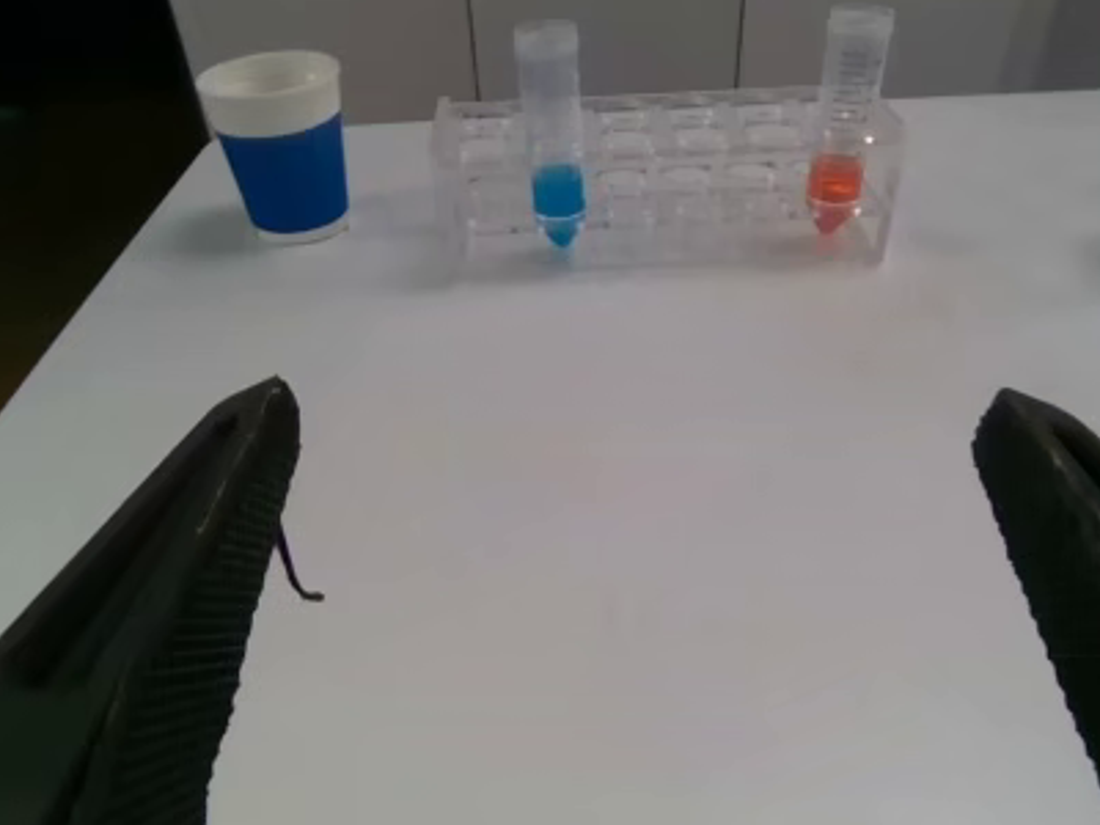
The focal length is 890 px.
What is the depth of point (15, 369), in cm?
184.5
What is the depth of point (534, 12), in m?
1.267
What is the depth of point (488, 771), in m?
0.268
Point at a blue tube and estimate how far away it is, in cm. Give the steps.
Pixel: (554, 144)
Edge pixels: (544, 20), (559, 251)
Size in pixels = sqrt((559 - 544)^2 + (251 - 20)^2) = 231 px
Actual size: about 11.3 cm
Distance from the camera = focal length * actual size / size in pixels = 890 * 11.3 / 231 = 43.5 cm
